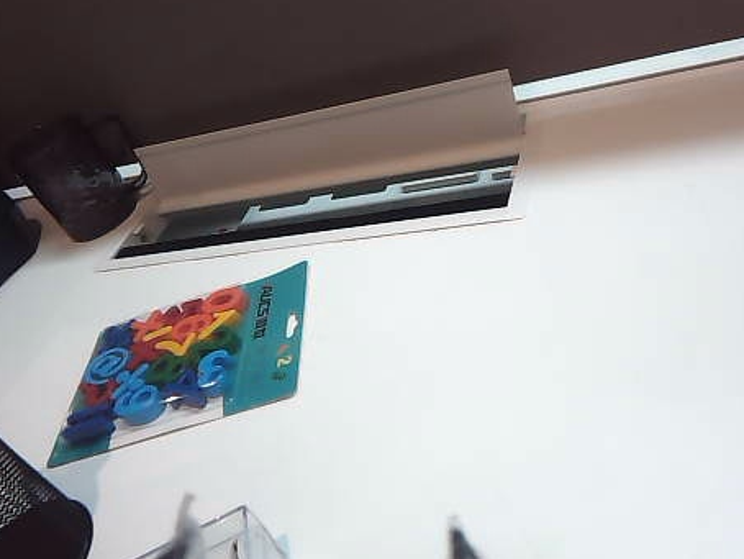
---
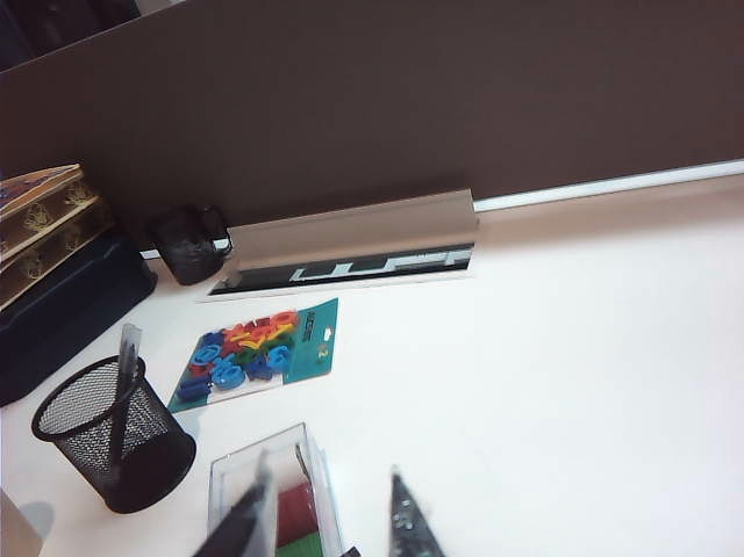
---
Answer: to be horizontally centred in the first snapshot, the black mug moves right.
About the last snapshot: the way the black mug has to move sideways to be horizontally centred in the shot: right.
